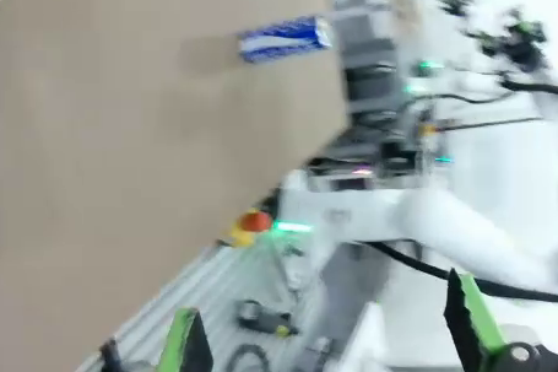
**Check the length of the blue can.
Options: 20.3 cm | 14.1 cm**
14.1 cm

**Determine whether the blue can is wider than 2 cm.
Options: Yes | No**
Yes

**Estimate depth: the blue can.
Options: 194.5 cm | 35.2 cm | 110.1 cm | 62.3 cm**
62.3 cm

